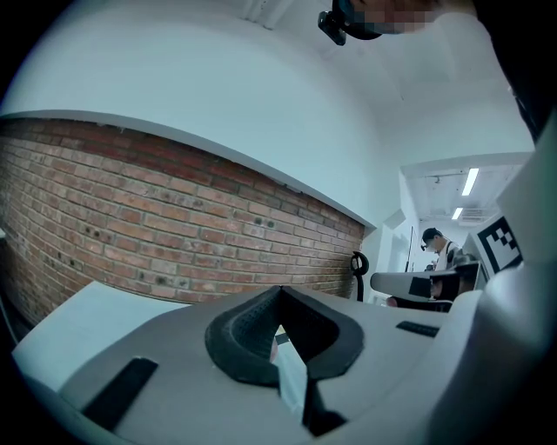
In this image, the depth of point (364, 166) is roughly 94.7 cm.
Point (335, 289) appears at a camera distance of 97.2 cm.
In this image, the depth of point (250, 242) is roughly 61.9 cm.
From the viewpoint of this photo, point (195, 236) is 49.4 cm away.
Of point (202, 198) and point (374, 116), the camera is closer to point (202, 198).
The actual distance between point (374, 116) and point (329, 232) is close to 186.7 cm.
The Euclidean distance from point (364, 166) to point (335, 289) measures 106.8 cm.
